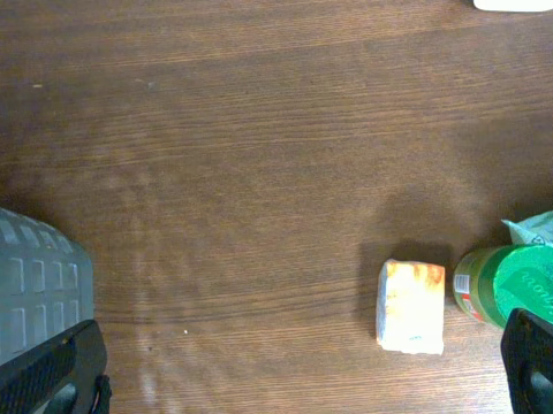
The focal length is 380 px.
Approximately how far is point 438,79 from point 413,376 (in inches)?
11.46

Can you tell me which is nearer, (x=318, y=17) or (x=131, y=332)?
(x=131, y=332)

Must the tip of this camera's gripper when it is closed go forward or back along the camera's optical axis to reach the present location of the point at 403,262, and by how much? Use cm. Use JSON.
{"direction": "forward", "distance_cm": 22.5}

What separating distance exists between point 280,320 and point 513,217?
0.242 metres

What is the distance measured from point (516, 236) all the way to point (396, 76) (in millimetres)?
194

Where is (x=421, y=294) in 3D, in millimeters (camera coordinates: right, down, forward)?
(123, 75, 312)

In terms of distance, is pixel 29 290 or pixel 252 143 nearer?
pixel 29 290

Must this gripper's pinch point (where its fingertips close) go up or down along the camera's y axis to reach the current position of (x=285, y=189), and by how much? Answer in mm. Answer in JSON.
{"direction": "up", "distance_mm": 52}

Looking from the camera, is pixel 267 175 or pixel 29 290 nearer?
pixel 29 290

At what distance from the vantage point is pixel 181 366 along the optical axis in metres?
0.352

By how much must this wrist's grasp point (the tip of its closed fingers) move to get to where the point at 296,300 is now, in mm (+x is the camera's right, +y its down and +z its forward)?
(15, 54, 257)

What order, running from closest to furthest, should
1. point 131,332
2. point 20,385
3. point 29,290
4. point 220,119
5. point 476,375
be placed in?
point 20,385 → point 29,290 → point 476,375 → point 131,332 → point 220,119

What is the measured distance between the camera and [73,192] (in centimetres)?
39.3

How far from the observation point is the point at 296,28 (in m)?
0.401

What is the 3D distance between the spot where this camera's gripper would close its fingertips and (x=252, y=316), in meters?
0.269

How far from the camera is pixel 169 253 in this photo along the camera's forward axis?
37.2cm

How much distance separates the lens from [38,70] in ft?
1.387

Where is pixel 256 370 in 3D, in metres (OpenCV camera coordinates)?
(-0.018, 0.151, 0.345)

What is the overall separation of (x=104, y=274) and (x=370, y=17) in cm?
38.1

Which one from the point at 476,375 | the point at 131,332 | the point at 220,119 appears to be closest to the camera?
the point at 476,375

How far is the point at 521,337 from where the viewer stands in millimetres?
78

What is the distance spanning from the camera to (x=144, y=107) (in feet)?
1.320

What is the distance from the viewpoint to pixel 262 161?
14.92 inches

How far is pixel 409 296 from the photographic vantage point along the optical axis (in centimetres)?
31.2

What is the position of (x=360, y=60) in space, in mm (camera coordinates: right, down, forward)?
(88, -154, 387)

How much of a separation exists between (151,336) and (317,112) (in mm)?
273

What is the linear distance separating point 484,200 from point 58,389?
1.207 ft
